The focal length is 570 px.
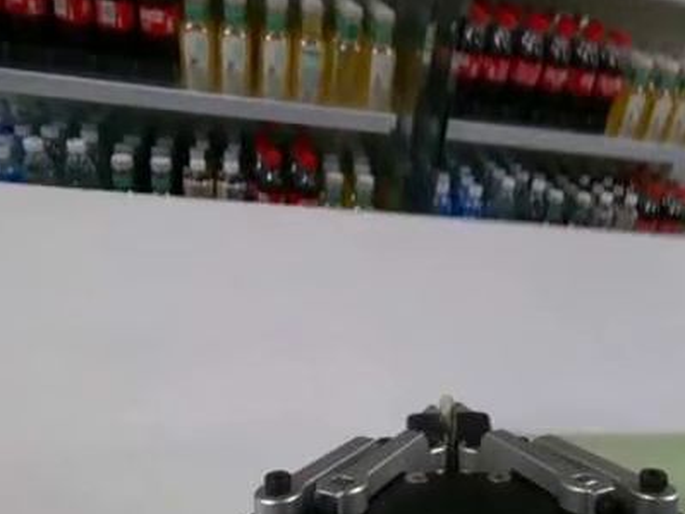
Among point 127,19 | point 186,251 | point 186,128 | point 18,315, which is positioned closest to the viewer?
point 18,315

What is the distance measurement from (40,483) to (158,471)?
0.046 m

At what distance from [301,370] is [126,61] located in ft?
3.287

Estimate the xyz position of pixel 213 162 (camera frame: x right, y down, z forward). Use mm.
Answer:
(-271, -201, 1273)

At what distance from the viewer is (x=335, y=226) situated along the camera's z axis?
0.510 m

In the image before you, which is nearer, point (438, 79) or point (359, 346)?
point (359, 346)

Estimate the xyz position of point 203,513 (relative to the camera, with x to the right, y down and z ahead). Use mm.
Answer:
(-58, 109, 244)

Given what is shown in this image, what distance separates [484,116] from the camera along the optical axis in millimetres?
1265

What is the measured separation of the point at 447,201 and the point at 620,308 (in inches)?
35.56

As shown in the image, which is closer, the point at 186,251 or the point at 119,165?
the point at 186,251

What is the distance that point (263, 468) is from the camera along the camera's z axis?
267mm

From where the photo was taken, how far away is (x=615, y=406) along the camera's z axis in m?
0.330

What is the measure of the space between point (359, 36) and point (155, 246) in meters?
0.888

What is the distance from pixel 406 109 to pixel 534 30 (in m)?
0.348

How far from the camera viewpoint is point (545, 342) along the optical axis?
383mm

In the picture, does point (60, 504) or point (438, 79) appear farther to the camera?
point (438, 79)

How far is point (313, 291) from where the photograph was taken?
0.410 meters

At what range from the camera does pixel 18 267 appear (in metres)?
0.395

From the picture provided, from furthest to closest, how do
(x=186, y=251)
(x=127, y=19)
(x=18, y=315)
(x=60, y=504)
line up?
1. (x=127, y=19)
2. (x=186, y=251)
3. (x=18, y=315)
4. (x=60, y=504)

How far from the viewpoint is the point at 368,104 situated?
121.7 cm

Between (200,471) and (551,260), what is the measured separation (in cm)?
36.4

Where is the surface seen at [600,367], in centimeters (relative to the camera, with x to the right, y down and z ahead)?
(17.6, 7.5, 36.5)

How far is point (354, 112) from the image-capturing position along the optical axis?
46.85 inches
